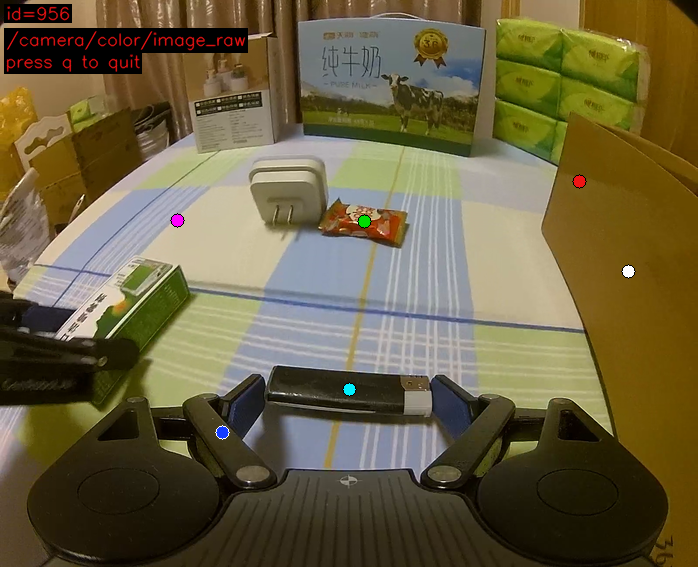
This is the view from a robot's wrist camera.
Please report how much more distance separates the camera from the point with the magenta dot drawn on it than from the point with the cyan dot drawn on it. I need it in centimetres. Approx. 16.3 centimeters
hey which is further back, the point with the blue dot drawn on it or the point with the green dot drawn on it The point with the green dot drawn on it
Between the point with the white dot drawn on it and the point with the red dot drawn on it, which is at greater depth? The point with the red dot drawn on it
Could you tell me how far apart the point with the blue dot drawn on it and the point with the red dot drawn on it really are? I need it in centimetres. Approx. 27.9 centimeters
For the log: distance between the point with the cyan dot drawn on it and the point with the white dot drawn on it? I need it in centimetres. Approx. 17.5 centimeters
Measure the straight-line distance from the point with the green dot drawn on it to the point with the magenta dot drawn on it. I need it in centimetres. Approx. 20.1 centimeters
